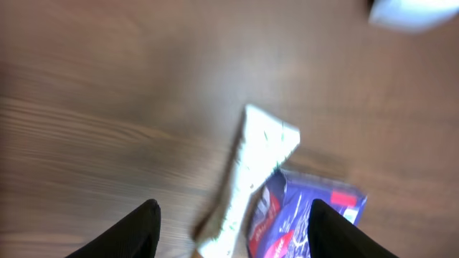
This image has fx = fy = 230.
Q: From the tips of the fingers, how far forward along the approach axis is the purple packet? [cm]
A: 13.0 cm
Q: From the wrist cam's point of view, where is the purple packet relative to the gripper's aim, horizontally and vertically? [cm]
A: Right: 5.9 cm and down: 16.8 cm
